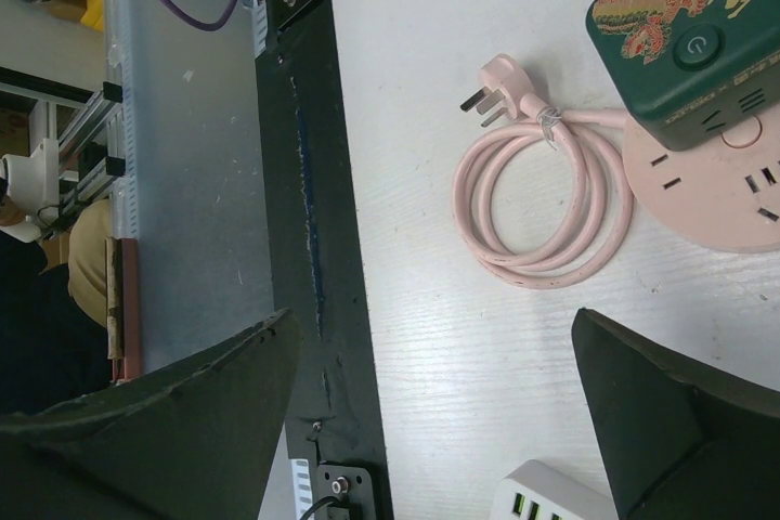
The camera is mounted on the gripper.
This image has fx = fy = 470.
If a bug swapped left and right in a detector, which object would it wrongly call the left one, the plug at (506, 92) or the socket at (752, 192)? the socket
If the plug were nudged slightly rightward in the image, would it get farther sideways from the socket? no
